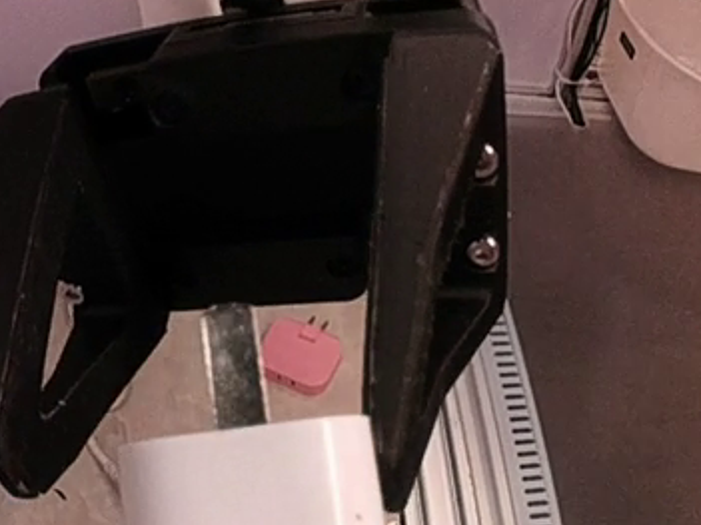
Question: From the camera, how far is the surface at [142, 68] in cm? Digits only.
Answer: 13.2

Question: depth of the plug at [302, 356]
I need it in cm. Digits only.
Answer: 58.4

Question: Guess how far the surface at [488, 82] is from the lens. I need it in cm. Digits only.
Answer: 11.4

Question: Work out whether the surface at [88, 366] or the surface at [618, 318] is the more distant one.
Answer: surface at [618, 318]

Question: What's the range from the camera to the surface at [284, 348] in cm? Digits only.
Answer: 58.5

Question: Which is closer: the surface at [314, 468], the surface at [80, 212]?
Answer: surface at [314, 468]

